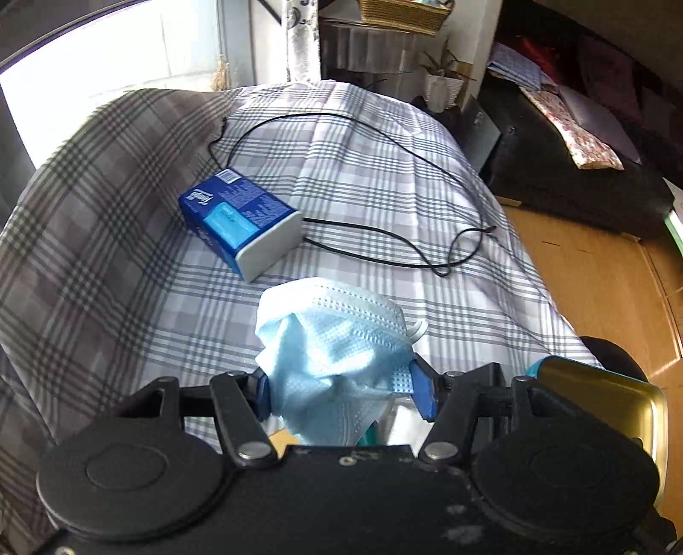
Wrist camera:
[request] The plaid bedspread at (x=128, y=265) or pixel (x=199, y=57), which one's closer?
[reply] the plaid bedspread at (x=128, y=265)
[request] Pixel (x=484, y=375) is how far from the camera?
[reply] around 0.271 m
[request] Of the blue tissue pack at (x=241, y=224) and the crumpled light-blue face mask at (x=337, y=342), which lies nearer to the camera?
[reply] the crumpled light-blue face mask
[request] Between pixel (x=199, y=57) and the blue tissue pack at (x=241, y=224), what's the distance?
[reply] around 1.233 m
[request] Estimate the distance from the camera to pixel (x=211, y=307).
[reply] around 0.362 m
